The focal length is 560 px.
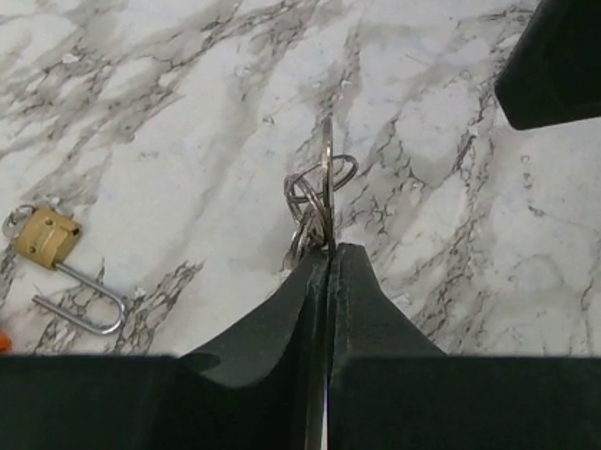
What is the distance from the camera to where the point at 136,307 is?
12.95 inches

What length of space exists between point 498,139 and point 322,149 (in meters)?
0.113

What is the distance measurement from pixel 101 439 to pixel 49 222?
33.3 centimetres

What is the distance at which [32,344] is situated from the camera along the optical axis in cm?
32.7

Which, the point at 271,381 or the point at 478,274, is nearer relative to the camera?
the point at 271,381

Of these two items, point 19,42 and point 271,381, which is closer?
point 271,381

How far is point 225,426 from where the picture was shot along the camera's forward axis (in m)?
0.046

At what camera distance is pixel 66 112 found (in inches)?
15.16

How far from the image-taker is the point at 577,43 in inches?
3.64

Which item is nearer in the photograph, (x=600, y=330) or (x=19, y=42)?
(x=600, y=330)

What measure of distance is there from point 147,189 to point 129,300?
0.069 meters

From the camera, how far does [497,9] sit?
38.8cm

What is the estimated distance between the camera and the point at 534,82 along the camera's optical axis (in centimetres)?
10.1

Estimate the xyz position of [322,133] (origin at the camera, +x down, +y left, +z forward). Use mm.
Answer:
(-59, -14, 361)

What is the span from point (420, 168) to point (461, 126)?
41mm

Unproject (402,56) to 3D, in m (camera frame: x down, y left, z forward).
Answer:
(-0.117, -0.071, 0.378)

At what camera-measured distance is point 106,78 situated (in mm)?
393

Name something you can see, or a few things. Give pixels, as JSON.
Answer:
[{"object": "key", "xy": [329, 159]}]
